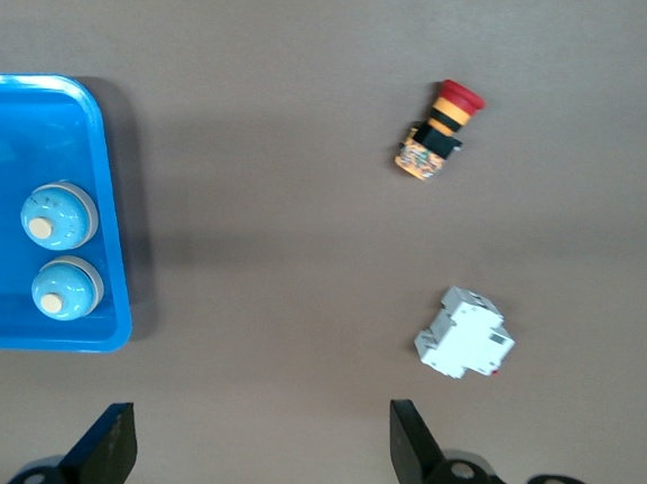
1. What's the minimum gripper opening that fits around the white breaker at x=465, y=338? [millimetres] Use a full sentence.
The white breaker at x=465, y=338 measures 71 millimeters across.
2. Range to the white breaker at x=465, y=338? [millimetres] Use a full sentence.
The camera is separated from the white breaker at x=465, y=338 by 404 millimeters.
